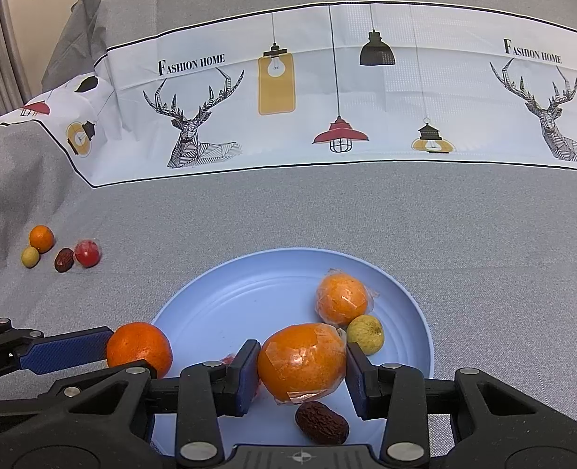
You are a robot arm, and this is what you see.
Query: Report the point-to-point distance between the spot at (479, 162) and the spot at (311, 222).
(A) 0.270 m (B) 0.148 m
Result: A
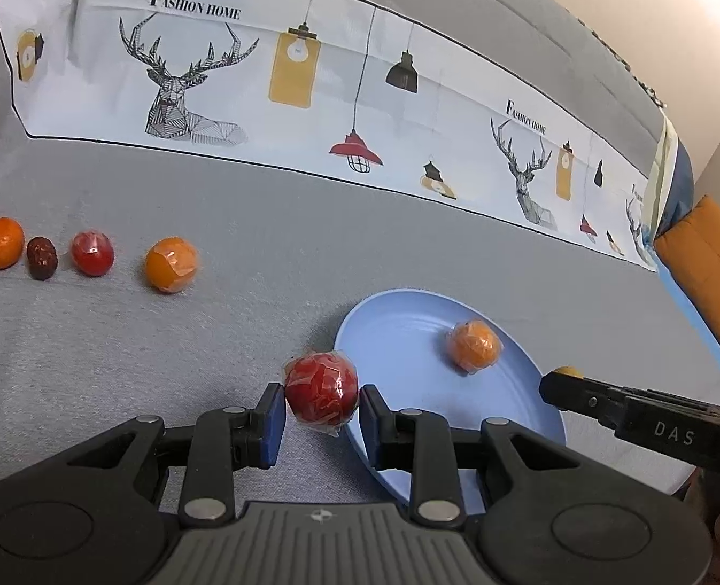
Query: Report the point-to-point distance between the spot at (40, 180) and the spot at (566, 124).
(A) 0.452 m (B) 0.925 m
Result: B
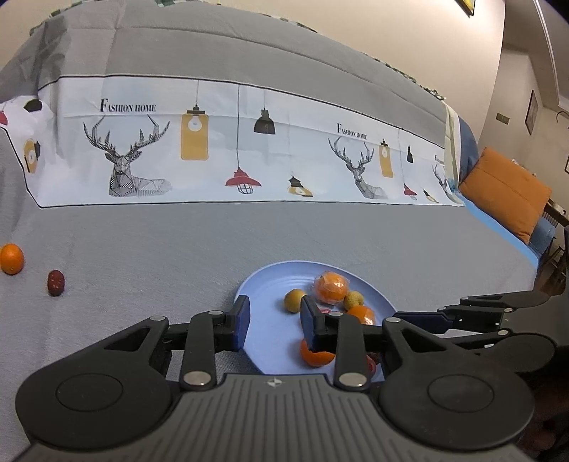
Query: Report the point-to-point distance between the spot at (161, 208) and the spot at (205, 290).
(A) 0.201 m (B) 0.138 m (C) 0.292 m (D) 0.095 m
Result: A
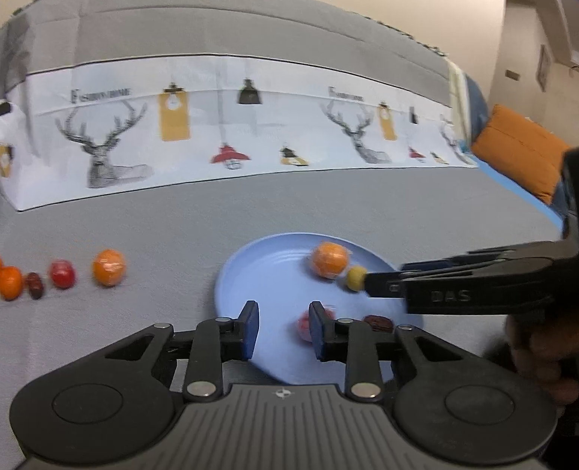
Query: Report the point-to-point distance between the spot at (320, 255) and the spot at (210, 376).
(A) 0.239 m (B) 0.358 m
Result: A
